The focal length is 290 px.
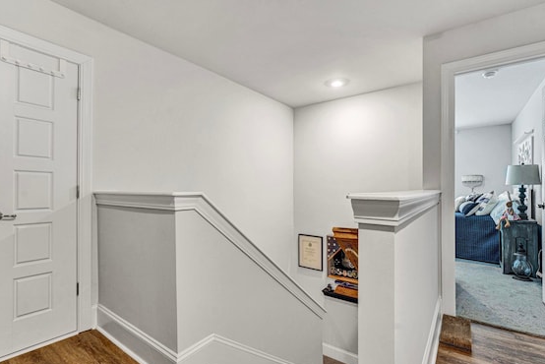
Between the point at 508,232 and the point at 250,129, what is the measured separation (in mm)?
3566

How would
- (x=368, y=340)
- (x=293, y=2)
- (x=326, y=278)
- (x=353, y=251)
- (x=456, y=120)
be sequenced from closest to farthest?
(x=368, y=340) < (x=293, y=2) < (x=353, y=251) < (x=326, y=278) < (x=456, y=120)

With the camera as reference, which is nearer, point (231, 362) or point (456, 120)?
point (231, 362)

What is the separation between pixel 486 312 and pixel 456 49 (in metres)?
2.26

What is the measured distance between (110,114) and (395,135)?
2.98 metres

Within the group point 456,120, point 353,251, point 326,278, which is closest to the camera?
point 353,251

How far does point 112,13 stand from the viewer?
211 cm

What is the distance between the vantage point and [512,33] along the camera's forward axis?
2.03m

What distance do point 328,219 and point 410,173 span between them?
123cm

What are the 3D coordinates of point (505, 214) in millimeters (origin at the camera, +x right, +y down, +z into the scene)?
(3108, 441, 3789)

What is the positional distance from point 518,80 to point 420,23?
7.99 feet

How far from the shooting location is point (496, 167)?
254 inches

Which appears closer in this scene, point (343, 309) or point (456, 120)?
point (343, 309)

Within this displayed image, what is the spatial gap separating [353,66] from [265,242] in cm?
236

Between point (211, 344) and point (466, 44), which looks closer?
point (211, 344)

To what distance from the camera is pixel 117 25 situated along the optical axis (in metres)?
2.25

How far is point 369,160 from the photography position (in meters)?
3.68

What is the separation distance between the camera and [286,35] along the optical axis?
238 centimetres

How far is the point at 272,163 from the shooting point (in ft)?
13.1

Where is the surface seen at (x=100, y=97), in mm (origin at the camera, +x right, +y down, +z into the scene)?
(-1255, -615, 2181)

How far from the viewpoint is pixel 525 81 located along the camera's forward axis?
362 cm

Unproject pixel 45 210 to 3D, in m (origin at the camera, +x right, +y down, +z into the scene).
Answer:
(-1.45, 0.18, 1.91)

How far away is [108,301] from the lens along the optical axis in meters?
1.97
